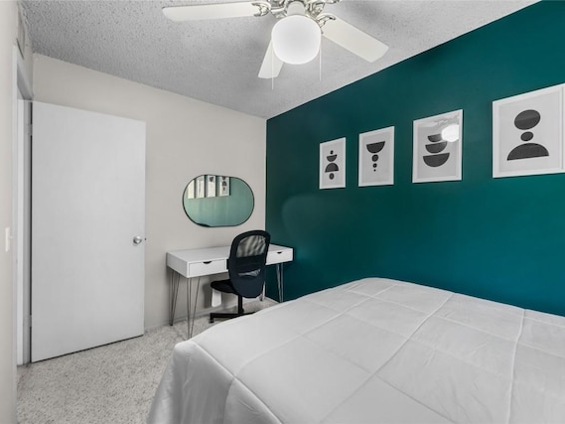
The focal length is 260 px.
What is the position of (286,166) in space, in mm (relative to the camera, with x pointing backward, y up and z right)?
(-3269, 572, 59)

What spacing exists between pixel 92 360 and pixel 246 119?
287 cm

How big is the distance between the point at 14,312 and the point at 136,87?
211 cm

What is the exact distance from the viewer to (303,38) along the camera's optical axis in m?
1.16

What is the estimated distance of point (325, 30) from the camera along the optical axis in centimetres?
139

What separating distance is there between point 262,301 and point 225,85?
2529 mm

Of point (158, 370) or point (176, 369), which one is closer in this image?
point (176, 369)

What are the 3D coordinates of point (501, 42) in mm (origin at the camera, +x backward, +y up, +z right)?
(-1591, 1083, 1402)

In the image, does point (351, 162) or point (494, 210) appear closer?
point (494, 210)

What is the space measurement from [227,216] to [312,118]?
154cm

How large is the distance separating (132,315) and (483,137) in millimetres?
3175

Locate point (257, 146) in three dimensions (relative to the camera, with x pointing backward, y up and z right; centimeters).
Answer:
(-352, 88, -32)

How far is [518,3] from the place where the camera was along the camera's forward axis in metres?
1.48

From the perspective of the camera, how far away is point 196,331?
2638mm

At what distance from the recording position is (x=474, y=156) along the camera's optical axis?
1706 millimetres

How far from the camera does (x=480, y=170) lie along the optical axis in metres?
1.68

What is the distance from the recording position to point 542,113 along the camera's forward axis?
143cm

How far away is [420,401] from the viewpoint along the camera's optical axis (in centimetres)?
72

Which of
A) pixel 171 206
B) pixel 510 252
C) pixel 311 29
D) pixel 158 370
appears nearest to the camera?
pixel 311 29

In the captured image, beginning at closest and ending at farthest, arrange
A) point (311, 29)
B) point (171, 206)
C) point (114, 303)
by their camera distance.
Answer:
point (311, 29), point (114, 303), point (171, 206)

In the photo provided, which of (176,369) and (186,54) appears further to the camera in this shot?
(186,54)

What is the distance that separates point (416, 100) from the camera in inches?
79.7

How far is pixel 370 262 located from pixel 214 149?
84.8 inches
